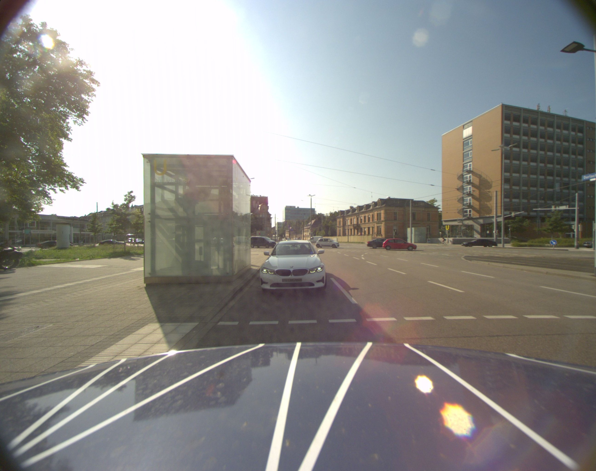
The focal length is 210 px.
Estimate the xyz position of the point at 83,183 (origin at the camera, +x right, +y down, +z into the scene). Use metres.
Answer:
(-22.79, -5.70, 22.12)

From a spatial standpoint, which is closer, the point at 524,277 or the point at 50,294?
the point at 50,294

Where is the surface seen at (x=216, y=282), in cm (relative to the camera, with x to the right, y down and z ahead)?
(-269, 145, 676)

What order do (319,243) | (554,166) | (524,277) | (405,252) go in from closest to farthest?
(524,277) → (405,252) → (319,243) → (554,166)

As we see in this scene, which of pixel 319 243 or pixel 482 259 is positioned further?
pixel 319 243

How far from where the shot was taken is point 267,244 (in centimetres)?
3337

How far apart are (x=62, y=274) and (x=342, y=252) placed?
1968cm

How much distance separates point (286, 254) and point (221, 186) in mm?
3269

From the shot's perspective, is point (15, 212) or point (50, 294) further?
point (15, 212)

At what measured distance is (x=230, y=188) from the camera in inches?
268

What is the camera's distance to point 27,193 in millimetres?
20239

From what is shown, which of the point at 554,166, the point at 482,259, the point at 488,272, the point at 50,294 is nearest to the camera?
the point at 50,294

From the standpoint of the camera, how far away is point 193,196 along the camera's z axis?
665 centimetres

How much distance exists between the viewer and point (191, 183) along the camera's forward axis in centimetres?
665

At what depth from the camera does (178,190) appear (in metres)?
6.64

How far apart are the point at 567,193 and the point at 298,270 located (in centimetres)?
10214

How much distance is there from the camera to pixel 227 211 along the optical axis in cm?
671

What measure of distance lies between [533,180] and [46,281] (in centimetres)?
9595

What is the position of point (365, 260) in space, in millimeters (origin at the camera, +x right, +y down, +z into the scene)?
(4579, 1547, 14365)

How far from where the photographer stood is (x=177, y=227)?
6.65 metres

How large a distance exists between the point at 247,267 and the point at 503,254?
2346 centimetres

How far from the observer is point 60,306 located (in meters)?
5.44

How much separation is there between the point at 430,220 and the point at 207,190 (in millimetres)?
74793
